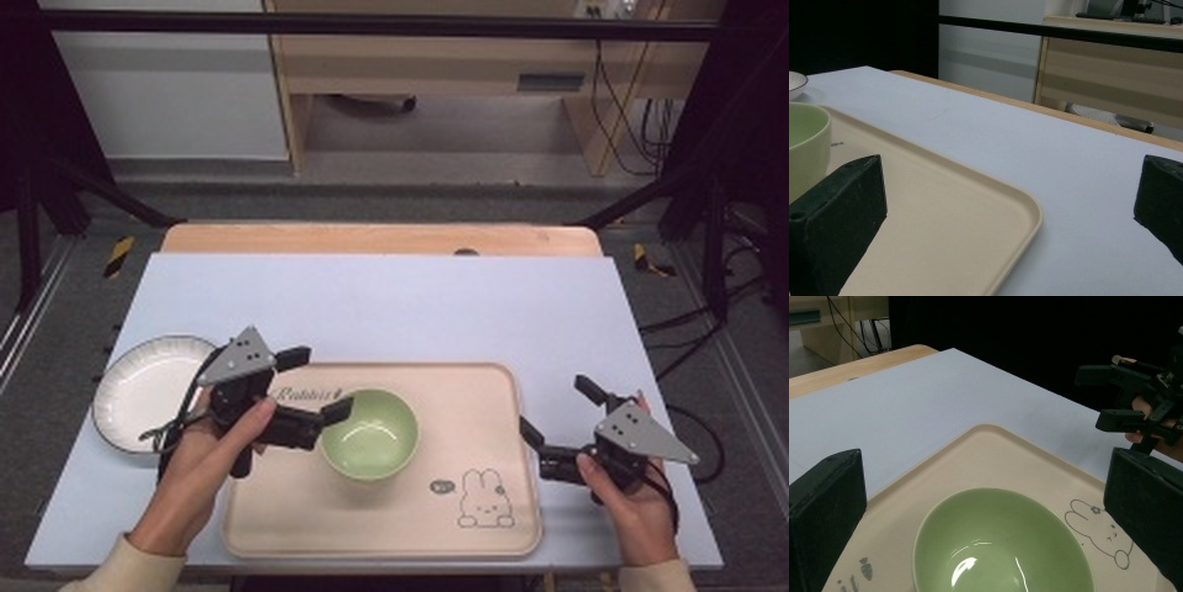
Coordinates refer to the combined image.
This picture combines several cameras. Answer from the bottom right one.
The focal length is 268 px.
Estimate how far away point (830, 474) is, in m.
0.074
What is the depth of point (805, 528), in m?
0.060
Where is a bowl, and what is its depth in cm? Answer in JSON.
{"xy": [1002, 549], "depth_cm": 24.3}
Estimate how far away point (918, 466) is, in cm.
30.6
